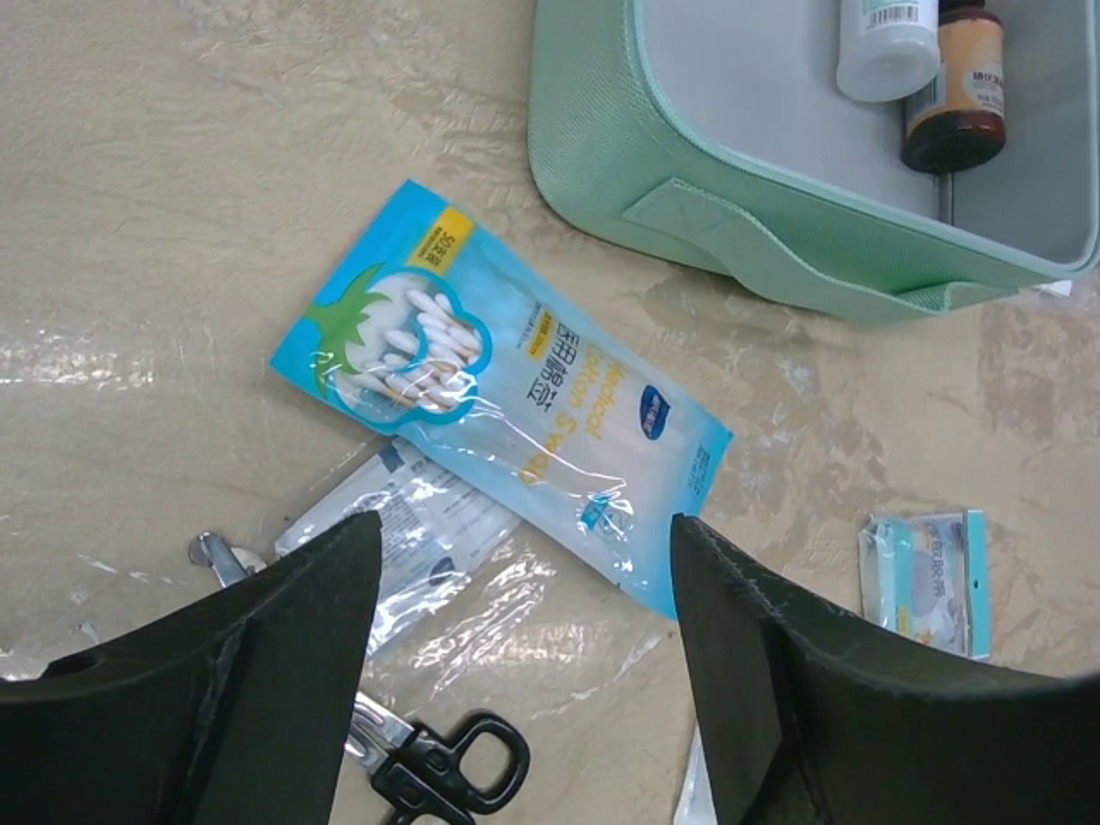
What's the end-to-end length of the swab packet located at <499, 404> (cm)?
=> 17.2 centimetres
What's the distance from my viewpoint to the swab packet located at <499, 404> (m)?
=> 0.236 metres
